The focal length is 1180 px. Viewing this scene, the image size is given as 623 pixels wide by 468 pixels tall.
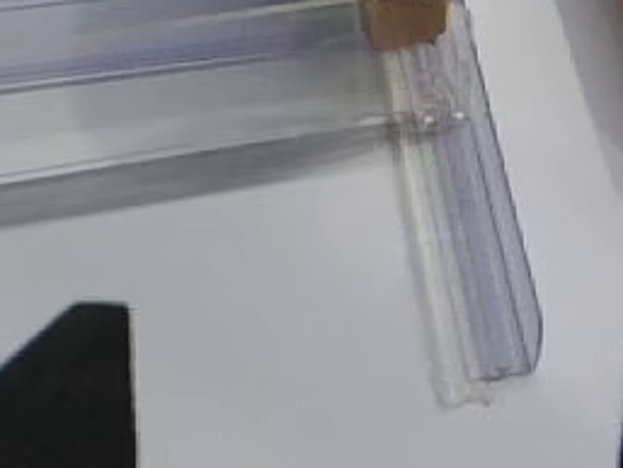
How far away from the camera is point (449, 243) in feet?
1.008

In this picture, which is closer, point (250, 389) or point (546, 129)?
point (250, 389)

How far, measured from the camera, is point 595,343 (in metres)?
0.292

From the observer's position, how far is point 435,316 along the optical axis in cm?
29.8

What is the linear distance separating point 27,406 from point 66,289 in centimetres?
21.6

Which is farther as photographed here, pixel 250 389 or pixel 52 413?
pixel 250 389

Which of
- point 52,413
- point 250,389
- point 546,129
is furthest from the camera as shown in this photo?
point 546,129

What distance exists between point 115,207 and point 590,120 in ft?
0.429

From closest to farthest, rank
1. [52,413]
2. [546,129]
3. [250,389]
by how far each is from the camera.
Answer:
[52,413] < [250,389] < [546,129]

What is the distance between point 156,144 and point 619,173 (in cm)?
12.6

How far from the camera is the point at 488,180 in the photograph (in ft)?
1.035

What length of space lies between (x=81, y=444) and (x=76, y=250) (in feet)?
0.702

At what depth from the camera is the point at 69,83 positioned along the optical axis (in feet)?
1.112

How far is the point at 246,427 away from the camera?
28.8cm

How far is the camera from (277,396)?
0.954 feet

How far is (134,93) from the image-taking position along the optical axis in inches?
13.22

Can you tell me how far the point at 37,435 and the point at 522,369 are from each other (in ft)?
0.688

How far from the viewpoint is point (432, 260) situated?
0.305 meters

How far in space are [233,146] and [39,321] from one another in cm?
6.8

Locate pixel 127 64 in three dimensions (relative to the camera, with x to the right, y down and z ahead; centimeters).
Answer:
(-5.3, -4.9, 34.1)

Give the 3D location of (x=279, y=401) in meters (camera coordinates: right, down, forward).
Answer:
(-0.007, 0.040, 0.291)

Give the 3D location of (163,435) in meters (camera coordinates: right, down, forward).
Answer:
(-0.034, 0.047, 0.288)
